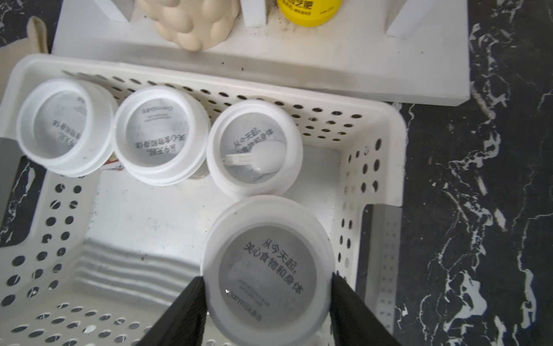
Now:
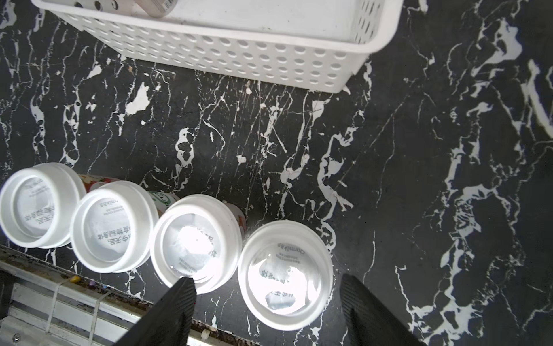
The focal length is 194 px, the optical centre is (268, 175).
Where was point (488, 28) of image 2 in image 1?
[452, 280]
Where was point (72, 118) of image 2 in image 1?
out of view
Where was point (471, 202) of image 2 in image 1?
out of view
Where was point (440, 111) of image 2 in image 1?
out of view
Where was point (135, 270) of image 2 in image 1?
out of view
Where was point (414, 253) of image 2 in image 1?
out of view
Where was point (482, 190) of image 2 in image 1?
out of view
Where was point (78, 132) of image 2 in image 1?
out of view
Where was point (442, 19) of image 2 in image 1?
[409, 267]
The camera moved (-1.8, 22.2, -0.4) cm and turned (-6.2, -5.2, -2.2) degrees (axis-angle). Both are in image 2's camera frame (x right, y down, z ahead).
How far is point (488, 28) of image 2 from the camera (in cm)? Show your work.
In image 1: (452, 280)
Lens distortion: small, but non-square pixels can throw off triangulation
Depth ≈ 19.2 cm
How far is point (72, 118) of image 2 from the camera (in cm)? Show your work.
In image 1: out of view, so can't triangulate
Depth ≈ 25.4 cm
